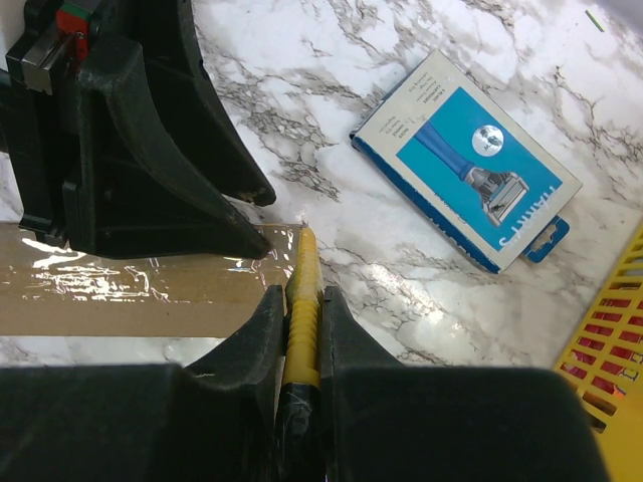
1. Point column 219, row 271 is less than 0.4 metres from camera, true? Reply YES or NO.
YES
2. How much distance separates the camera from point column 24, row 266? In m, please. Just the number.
0.203
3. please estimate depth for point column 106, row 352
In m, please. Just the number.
0.390
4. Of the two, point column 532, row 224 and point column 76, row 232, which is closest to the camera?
point column 76, row 232
